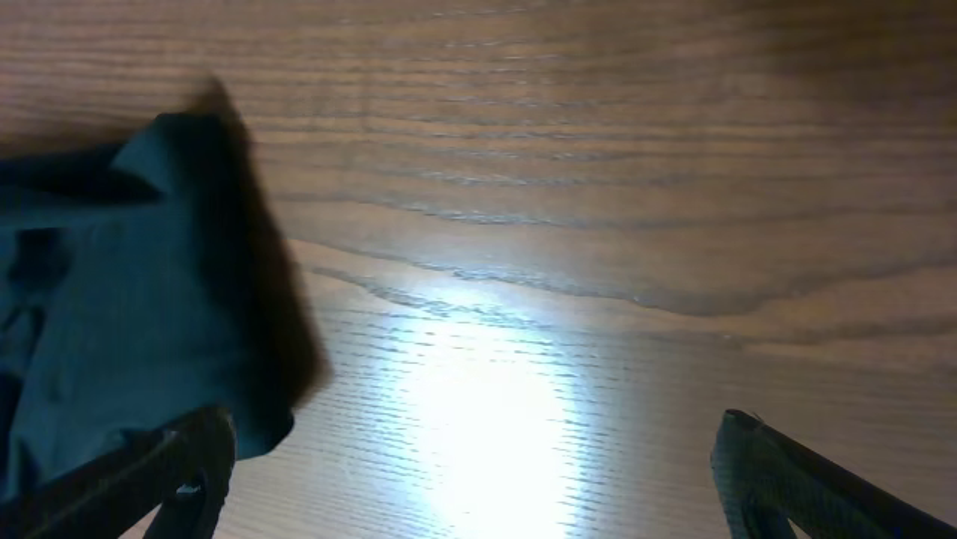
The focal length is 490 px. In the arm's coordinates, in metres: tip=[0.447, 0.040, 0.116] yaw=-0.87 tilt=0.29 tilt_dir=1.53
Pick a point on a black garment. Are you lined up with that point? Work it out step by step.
Black garment: pixel (135, 334)
Spot straight below the gripper: (537, 283)
Offset right in the image: about -0.177 m
Offset up in the image: about -0.026 m
Image right, in the arm's axes = (cos(yaw), sin(yaw)) = (cos(-0.87), sin(-0.87)) = (0.645, -0.764)
Image up, in the arm's axes = (-sin(yaw), cos(yaw)) = (0.764, 0.645)
Move = offset right * image right + offset up * image up = -0.177 * (0.645, -0.764) + (-0.026) * (0.764, 0.645) = (-0.134, 0.118) m
Goal = tip + move = (0.447, 0.040) + (-0.134, 0.118) = (0.313, 0.158) m
Length of the move = sqrt((-0.134)^2 + 0.118^2) = 0.179 m
Lined up (within 0.02 m)? 0.179 >= 0.02, so no
